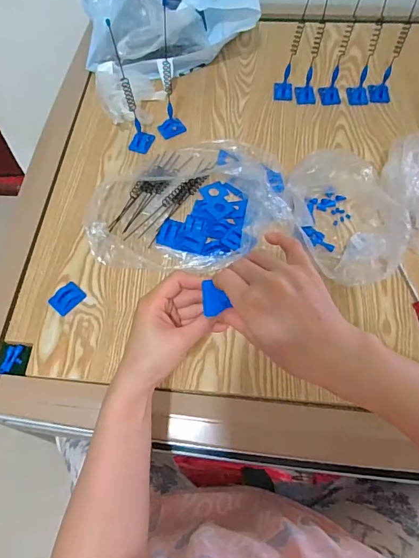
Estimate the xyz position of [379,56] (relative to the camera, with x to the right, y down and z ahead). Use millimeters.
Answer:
(328, -434, 802)

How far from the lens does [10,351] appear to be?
539 millimetres

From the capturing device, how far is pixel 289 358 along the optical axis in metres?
0.31

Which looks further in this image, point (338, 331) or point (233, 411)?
point (233, 411)

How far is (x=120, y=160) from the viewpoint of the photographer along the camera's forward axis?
0.69 m

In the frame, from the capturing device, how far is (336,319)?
31.6 centimetres

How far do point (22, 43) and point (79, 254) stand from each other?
0.89 metres

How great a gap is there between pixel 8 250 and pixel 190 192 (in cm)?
30.0

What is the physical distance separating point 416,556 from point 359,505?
3.42 inches

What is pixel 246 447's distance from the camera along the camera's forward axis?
0.77m

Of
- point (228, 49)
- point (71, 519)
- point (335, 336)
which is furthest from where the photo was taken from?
point (228, 49)

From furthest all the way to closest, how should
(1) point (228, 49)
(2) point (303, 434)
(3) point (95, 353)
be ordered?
(1) point (228, 49) → (2) point (303, 434) → (3) point (95, 353)

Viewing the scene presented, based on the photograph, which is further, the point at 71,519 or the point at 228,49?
the point at 228,49

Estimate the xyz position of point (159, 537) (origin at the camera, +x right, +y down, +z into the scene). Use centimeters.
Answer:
(-6.6, 32.9, 51.7)

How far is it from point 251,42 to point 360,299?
609 mm

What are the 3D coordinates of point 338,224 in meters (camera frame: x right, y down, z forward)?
(0.195, -0.084, 0.633)

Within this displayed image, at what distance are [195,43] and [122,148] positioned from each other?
276 mm

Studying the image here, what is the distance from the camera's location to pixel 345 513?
24.26 inches

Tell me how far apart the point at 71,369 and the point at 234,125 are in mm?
502

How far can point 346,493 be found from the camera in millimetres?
661

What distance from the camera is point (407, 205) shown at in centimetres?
55.8

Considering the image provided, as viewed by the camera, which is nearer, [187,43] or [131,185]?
[131,185]

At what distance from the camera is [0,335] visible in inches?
21.43
